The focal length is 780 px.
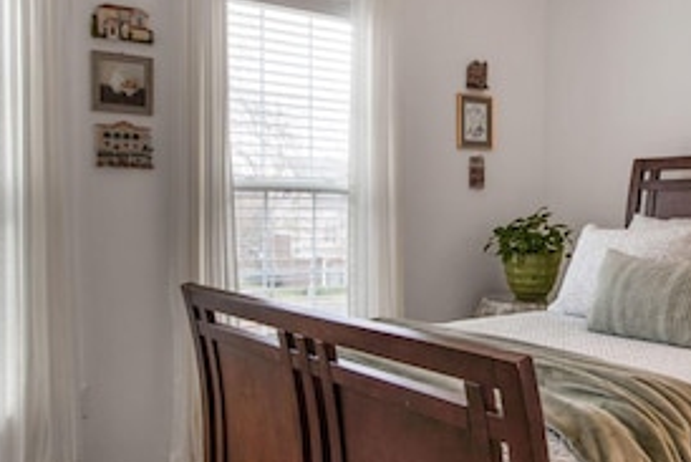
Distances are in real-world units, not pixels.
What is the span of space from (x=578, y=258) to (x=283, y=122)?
1484 mm

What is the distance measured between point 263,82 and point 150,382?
1398 mm

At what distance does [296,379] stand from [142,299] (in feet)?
5.26

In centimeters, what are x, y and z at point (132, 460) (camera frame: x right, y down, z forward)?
(-86, 96, 340)

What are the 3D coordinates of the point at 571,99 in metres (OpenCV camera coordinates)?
(1.29, -0.75, 4.31)

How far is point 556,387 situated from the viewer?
1.70m

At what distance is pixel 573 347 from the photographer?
245 centimetres

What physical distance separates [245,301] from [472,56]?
257 cm

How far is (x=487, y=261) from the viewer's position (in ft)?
14.2

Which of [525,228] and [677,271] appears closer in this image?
[677,271]

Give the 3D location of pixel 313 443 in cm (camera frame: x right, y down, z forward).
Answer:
(-7, 52, 192)

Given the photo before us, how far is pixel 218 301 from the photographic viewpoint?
2306 mm

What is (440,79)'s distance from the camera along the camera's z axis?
4.14 m

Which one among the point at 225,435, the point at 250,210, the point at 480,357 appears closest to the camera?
the point at 480,357

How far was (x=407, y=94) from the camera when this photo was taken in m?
4.04

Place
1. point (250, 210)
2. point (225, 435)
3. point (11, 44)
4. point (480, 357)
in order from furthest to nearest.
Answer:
point (250, 210)
point (11, 44)
point (225, 435)
point (480, 357)

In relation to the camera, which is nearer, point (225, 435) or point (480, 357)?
point (480, 357)

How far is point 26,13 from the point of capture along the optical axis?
310 cm

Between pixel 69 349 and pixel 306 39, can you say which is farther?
pixel 306 39

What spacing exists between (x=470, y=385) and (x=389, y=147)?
101 inches

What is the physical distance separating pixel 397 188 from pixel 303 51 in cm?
77

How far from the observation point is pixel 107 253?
3334 mm

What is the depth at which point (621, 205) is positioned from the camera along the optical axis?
3990 mm
